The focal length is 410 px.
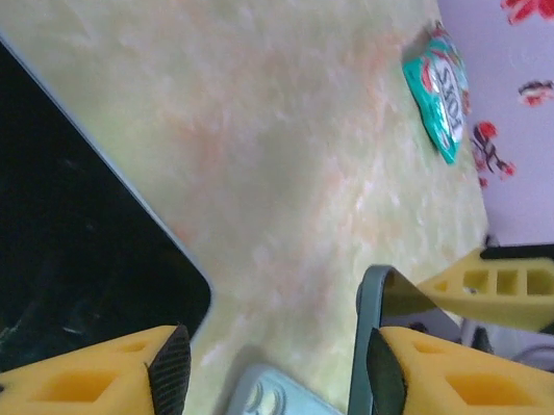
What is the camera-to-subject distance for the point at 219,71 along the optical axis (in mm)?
214

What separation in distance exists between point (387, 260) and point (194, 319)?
0.23 m

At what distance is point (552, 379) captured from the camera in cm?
6.6

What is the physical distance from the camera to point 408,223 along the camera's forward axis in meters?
0.41

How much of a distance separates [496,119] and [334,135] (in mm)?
449

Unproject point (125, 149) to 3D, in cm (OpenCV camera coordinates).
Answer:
(-6.3, -2.4, 16.8)

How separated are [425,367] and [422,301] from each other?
0.353 ft

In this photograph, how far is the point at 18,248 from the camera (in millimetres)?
124

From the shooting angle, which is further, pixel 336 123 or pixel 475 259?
pixel 336 123

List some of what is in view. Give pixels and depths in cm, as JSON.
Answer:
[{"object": "green sachet", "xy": [442, 94], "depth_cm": 44.9}, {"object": "dark glossy slab", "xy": [47, 213], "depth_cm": 13.1}]

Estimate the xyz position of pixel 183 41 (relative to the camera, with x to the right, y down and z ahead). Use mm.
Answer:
(-46, -82, 197)

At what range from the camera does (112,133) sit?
164mm

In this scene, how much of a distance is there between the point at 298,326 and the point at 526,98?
548mm

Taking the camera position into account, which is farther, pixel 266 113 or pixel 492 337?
pixel 492 337

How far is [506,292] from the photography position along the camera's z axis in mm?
175

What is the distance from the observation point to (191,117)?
0.647 ft

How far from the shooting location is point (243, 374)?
0.686 ft

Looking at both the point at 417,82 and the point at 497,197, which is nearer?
the point at 417,82
